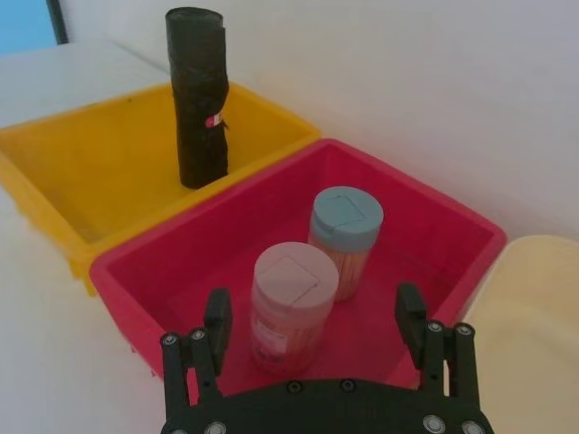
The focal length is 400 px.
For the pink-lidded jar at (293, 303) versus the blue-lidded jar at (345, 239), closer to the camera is the pink-lidded jar.
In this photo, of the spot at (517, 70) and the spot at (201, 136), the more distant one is the spot at (201, 136).
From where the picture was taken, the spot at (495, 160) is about 33.6 centimetres away.
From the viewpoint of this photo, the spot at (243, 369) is 27.6 centimetres away.
